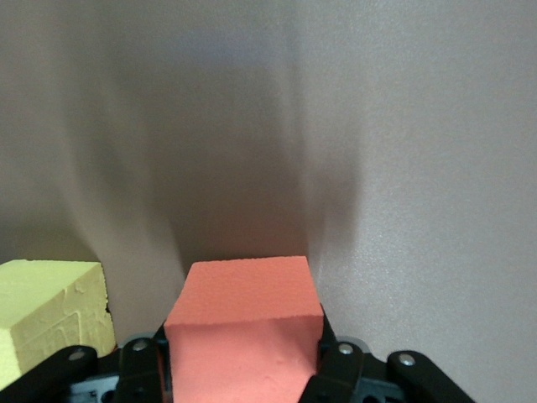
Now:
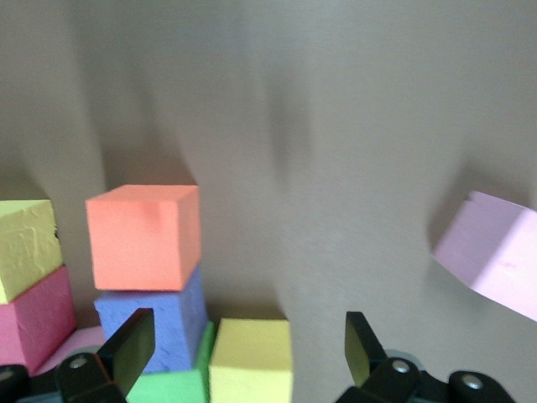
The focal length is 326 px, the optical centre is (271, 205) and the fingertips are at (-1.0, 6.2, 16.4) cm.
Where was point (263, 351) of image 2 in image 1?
out of view
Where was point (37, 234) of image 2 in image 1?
[83, 318]
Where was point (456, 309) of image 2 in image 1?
out of view
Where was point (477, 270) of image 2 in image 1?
out of view
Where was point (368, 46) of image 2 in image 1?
out of view
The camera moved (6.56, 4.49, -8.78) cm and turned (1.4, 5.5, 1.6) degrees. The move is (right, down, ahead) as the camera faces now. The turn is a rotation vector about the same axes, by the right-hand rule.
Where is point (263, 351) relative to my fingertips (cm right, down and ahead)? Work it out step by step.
Match in image 1: out of view, so can't triangulate
Estimated depth ≈ 24.4 cm
Right of the camera = (x − centre x) × depth ÷ focal length = (263 − 271) × 24.4 ÷ 326 = -0.6 cm
Down from the camera = (y − centre y) × depth ÷ focal length = (351 − 205) × 24.4 ÷ 326 = 10.9 cm
Offset = (right, down, depth) − fingertips = (-0.6, 10.9, 24.4) − (-1.0, 6.2, 16.4) = (0.4, 4.7, 8.0) cm
Is that point where the fingertips would close? no
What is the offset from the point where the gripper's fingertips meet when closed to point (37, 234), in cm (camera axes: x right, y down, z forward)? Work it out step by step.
Match in image 1: (83, 318)
Lens distortion: small
Corrected for the turn = (83, 318) rotated by (-1.4, -5.5, -1.6) degrees = (40, 341)
Shift in y = 341 − 234 = 107 px
Pixels from centre = 341 − 205 = 136 px
Depth = (focal length × move down − pixels from centre × move ahead) ÷ shift = (326 × 4.49 − 136 × (-8.78)) ÷ 107 = (1463.74 − (-1194.08)) ÷ 107 = 2657.82 ÷ 107 = 24.8 cm
Right of the camera ≈ -18.0 cm
Down from the camera ≈ 2.3 cm
Offset = (right, down, depth) − fingertips = (-18.0, 2.3, 24.8) − (-1.0, 6.2, 16.4) = (-17.0, -3.9, 8.4) cm
Is that point where the fingertips would close? no
